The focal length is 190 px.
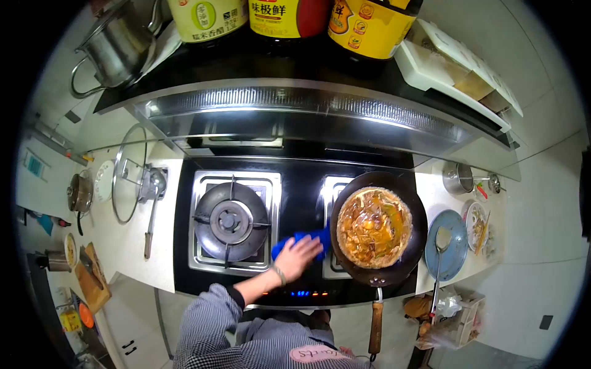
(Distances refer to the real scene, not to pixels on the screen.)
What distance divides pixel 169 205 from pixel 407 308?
181.9 centimetres

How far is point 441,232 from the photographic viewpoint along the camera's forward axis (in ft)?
2.042

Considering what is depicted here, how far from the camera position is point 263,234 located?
54.9cm

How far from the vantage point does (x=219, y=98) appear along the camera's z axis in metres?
0.333

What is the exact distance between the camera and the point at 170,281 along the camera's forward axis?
0.489 meters

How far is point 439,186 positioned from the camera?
0.684 m

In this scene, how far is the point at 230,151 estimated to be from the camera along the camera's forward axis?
62.7 cm

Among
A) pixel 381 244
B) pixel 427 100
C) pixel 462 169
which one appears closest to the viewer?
pixel 427 100

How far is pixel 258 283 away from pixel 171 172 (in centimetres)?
50.2

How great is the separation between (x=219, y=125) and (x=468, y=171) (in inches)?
41.62

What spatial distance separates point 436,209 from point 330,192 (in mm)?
472

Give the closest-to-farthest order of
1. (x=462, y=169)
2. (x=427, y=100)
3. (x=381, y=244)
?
(x=427, y=100) → (x=381, y=244) → (x=462, y=169)

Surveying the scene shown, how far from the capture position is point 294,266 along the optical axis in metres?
0.515

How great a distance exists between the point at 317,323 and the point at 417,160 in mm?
806

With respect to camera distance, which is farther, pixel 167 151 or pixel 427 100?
pixel 167 151

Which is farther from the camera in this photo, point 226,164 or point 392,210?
point 226,164

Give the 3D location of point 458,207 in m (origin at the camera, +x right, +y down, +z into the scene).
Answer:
(0.716, 0.062, 0.673)

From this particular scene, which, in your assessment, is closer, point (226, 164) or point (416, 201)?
point (416, 201)

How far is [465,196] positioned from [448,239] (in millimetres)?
270

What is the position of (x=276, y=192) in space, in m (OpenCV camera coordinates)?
(-0.094, -0.007, 0.596)

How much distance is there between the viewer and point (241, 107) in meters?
0.344

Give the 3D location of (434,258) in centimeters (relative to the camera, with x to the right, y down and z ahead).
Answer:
(50.9, 25.4, 59.3)

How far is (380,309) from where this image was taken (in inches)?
16.16
